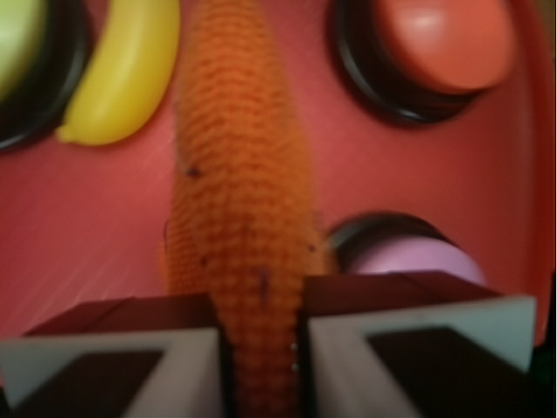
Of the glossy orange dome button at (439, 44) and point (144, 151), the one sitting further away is point (144, 151).
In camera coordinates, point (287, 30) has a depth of 12.9 centimeters.
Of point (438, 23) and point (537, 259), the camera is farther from point (537, 259).
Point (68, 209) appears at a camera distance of 12.2 centimeters.
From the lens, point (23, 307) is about 12.0 centimeters away.
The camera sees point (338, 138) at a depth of 13.7 centimeters.
